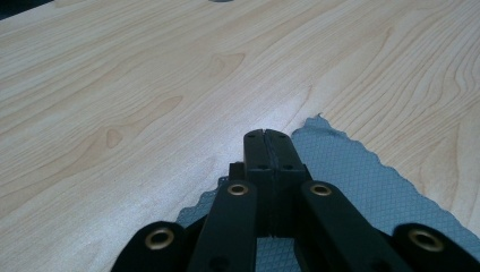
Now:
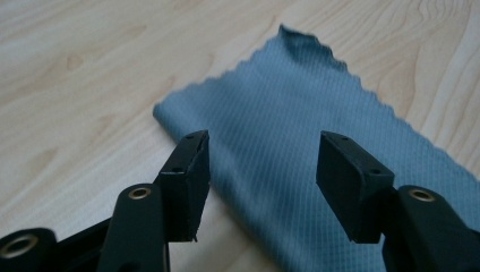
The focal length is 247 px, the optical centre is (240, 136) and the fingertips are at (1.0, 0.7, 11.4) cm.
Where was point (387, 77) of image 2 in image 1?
[429, 160]
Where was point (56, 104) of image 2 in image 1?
[98, 188]
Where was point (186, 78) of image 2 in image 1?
[225, 161]
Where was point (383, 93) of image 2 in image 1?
[425, 178]
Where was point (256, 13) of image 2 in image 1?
[292, 81]
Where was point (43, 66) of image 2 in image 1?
[83, 143]
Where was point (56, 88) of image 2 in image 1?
[97, 169]
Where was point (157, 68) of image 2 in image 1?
[197, 147]
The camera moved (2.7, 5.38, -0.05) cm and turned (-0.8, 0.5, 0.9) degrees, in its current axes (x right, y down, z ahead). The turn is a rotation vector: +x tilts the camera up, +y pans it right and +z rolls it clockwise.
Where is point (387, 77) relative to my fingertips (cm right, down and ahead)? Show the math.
Match in image 1: (429, 160)
Lens distortion: small
With the camera's turn undone = (429, 160) rotated by (0.8, -0.5, -0.9) degrees = (426, 153)
Shift in y = 153 - 77 = 76 px
Pixels from centre = 153 - 136 = 17 px
Depth = (focal length * move down - pixels from centre * move ahead) / shift = (247 * 5.38 - 17 * (-0.05)) / 76 = (1328.86 - (-0.85)) / 76 = 1329.71 / 76 = 17.5 cm
Right of the camera: about 10.6 cm
Down from the camera: about -4.2 cm
From the fingertips = (right, down, depth) - fingertips = (10.6, -4.2, 17.5) - (1.0, 0.7, 11.4) = (9.6, -4.9, 6.1) cm
Between the fingers? no
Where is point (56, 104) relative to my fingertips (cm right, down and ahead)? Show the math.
Match in image 1: (98, 188)
Lens distortion: small
With the camera's turn undone = (98, 188) rotated by (0.8, -0.5, -0.9) degrees = (96, 187)
Shift in y = 187 - 104 = 83 px
Pixels from centre = 187 - 136 = 51 px
Depth = (focal length * move down - pixels from centre * move ahead) / shift = (247 * 5.38 - 51 * (-0.05)) / 83 = (1328.86 - (-2.55)) / 83 = 1331.41 / 83 = 16.0 cm
Right of the camera: about -12.1 cm
Down from the camera: about -2.1 cm
From the fingertips = (right, down, depth) - fingertips = (-12.1, -2.1, 16.0) - (1.0, 0.7, 11.4) = (-13.1, -2.8, 4.6) cm
Between the fingers? no
